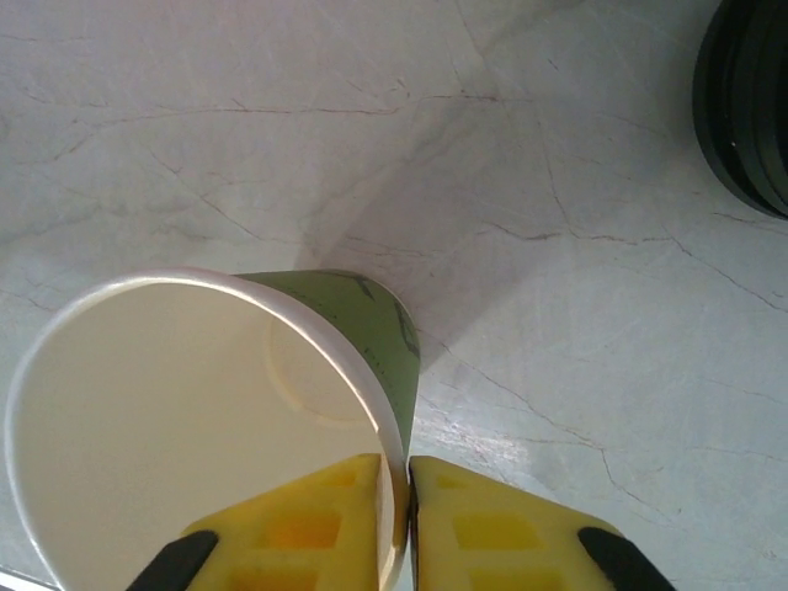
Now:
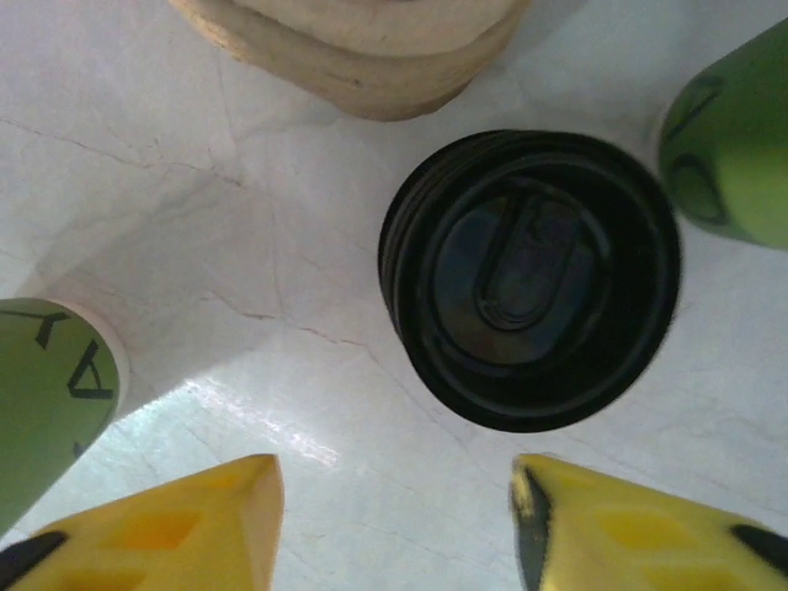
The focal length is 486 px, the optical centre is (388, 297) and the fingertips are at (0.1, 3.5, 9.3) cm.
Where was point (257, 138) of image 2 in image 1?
[505, 43]
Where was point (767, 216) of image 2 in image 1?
out of view
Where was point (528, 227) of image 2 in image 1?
out of view
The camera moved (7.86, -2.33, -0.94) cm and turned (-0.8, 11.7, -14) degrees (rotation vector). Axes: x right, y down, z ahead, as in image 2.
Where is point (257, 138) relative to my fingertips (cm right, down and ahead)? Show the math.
Same point in image 1: (505, 43)
Lens distortion: small
Corrected for the turn = (505, 43) rotated by (0.8, -11.7, 14) degrees = (461, 68)
Shift in x = 461 - 257 = 204 px
Pixels from centre = 461 - 388 = 73 px
Depth = (focal length * move right - pixels from centre * move ahead) / shift = (486 * 7.86 - 73 * (-0.94)) / 204 = (3819.96 - (-68.62)) / 204 = 3888.58 / 204 = 19.1 cm
Right of the camera = (x - centre x) * depth / focal length = (257 - 388) * 19.1 / 486 = -5.1 cm
Down from the camera = (y - centre y) * depth / focal length = (138 - 297) * 19.1 / 486 = -6.2 cm
Offset = (right, down, depth) - fingertips = (-5.1, -6.2, 19.1) - (0.1, 3.5, 9.3) = (-5.2, -9.7, 9.8) cm
Between the fingers? no
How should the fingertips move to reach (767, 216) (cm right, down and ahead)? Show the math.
Same point in image 1: out of view, so can't triangulate
Depth ~ 13.2 cm
Right of the camera ~ 10.5 cm
Down from the camera ~ -2.2 cm
Offset = (right, down, depth) - fingertips = (10.5, -2.2, 13.2) - (0.1, 3.5, 9.3) = (10.4, -5.7, 3.9) cm
Between the fingers? no
